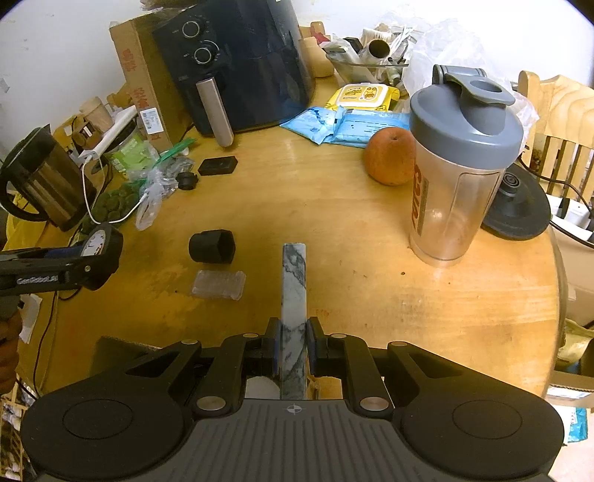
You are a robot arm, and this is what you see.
### What's the grasp width for the black cylindrical cap at [212, 247]?
Options: 2.2 cm | 4.2 cm | 1.2 cm | 0.6 cm
4.2 cm

### Please identify which of the shaker bottle at [460, 167] and the narrow marble-patterned bar at [294, 293] is nearest the camera.
Options: the shaker bottle | the narrow marble-patterned bar
the narrow marble-patterned bar

### the black air fryer at [238, 63] vs the black cylindrical cap at [212, 247], which is further away
Options: the black air fryer | the black cylindrical cap
the black air fryer

